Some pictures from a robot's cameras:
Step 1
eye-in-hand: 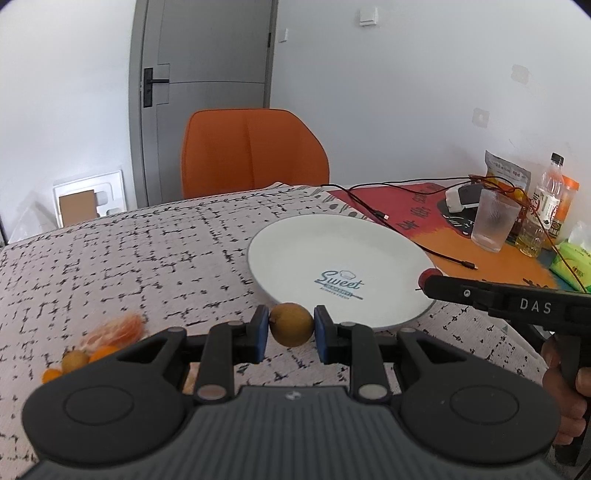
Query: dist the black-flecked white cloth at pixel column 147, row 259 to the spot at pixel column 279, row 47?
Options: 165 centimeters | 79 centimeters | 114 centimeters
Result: 165 centimeters
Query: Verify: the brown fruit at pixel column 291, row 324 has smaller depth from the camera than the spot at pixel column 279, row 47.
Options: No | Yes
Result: Yes
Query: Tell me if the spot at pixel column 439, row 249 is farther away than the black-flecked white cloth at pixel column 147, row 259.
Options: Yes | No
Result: Yes
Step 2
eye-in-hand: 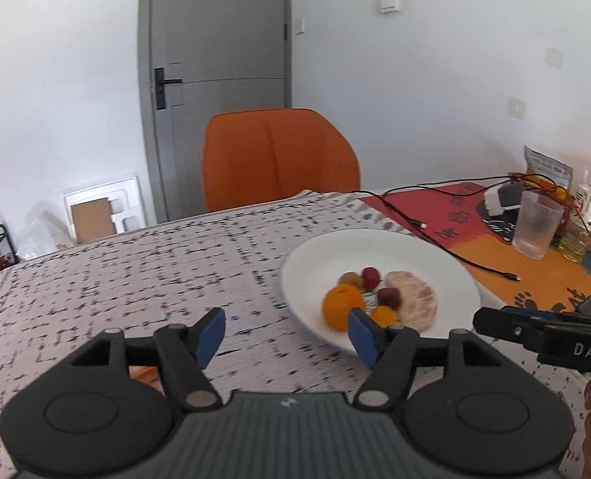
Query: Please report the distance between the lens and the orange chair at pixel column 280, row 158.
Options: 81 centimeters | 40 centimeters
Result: 81 centimeters
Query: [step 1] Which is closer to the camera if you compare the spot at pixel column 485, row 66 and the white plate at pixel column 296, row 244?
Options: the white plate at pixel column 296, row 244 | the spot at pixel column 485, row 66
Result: the white plate at pixel column 296, row 244
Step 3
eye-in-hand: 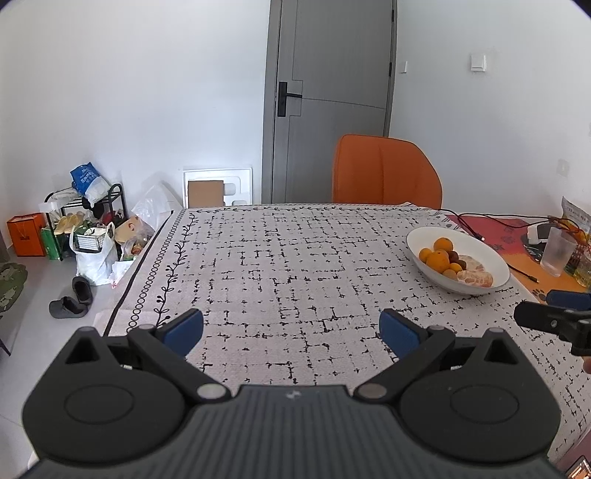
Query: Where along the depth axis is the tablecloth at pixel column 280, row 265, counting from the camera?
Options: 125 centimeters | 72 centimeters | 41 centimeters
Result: 41 centimeters
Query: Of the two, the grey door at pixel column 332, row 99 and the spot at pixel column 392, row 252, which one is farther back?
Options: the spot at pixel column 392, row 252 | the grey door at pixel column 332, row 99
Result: the grey door at pixel column 332, row 99
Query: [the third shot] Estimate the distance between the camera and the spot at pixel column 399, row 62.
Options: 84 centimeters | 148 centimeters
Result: 148 centimeters
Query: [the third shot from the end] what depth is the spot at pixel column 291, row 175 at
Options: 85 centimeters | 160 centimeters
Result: 85 centimeters
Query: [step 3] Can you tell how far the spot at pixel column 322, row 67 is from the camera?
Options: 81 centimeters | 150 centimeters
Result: 150 centimeters
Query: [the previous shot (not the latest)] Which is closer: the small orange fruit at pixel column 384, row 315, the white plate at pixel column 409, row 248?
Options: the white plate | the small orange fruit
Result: the small orange fruit
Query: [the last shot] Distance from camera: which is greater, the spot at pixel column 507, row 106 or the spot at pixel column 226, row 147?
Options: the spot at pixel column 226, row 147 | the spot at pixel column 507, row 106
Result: the spot at pixel column 226, row 147
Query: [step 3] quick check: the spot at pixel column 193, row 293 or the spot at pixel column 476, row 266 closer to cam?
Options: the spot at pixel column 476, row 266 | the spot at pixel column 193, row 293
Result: the spot at pixel column 193, row 293
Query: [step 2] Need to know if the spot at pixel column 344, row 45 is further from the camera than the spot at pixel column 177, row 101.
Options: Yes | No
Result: No
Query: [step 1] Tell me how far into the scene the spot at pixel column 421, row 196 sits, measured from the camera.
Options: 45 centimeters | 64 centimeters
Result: 64 centimeters
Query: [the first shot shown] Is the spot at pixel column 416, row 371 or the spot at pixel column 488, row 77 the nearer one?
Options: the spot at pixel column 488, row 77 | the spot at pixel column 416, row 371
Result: the spot at pixel column 416, row 371
